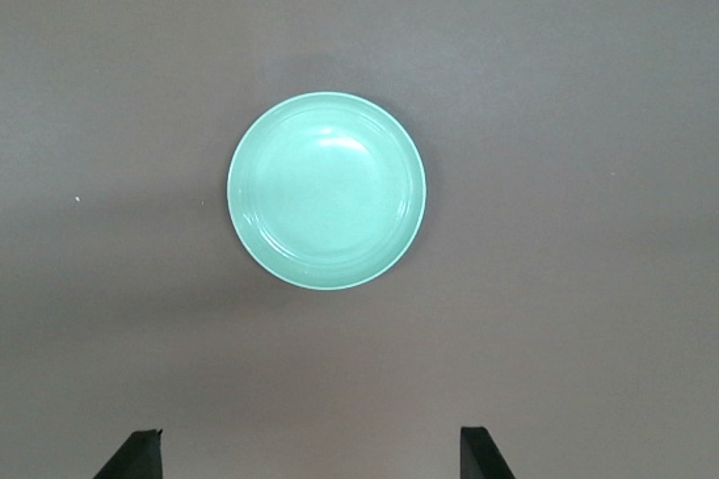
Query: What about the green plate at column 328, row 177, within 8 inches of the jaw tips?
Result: no
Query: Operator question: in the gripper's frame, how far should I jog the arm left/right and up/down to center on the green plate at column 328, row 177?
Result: left by 0.1 inches, then up by 3.7 inches
